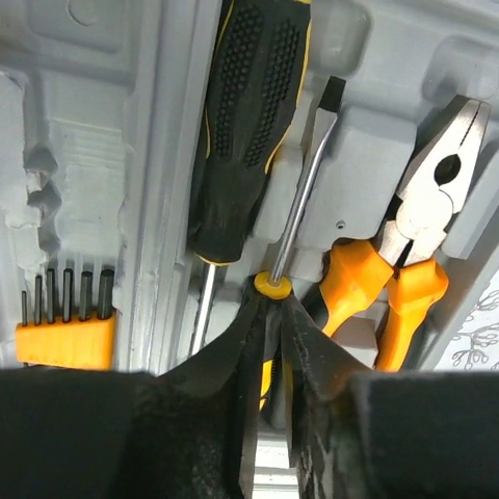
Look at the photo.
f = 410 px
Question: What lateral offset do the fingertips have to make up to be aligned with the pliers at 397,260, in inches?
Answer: right by 2 in

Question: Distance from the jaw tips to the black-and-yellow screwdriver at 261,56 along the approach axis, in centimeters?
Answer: 2 cm

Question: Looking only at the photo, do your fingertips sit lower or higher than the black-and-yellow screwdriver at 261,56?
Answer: lower

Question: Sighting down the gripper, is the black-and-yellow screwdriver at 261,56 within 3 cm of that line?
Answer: no

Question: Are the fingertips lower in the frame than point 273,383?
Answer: no

